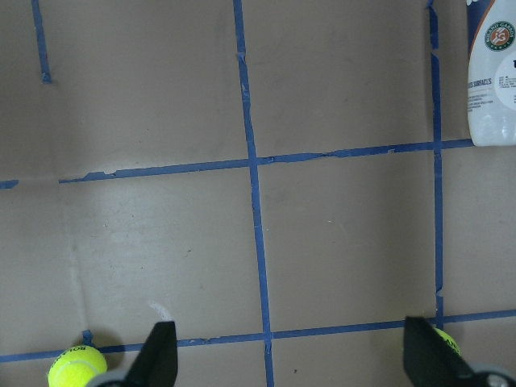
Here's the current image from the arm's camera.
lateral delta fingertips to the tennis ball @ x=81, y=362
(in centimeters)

About 23.4 cm to the left.

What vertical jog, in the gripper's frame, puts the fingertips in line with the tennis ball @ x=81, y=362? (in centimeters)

Move 17.9 cm down.

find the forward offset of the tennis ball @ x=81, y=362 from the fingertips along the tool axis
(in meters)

0.287 m forward.

